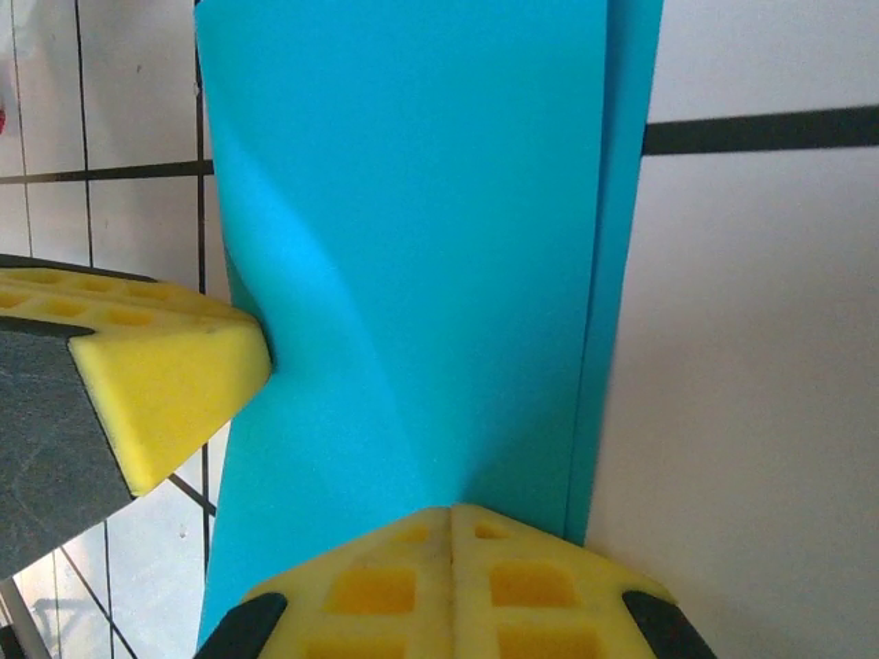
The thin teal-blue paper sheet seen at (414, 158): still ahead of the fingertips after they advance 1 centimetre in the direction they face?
Yes

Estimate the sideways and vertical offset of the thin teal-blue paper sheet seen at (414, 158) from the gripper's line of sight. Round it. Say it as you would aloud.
One centimetre to the left / six centimetres up

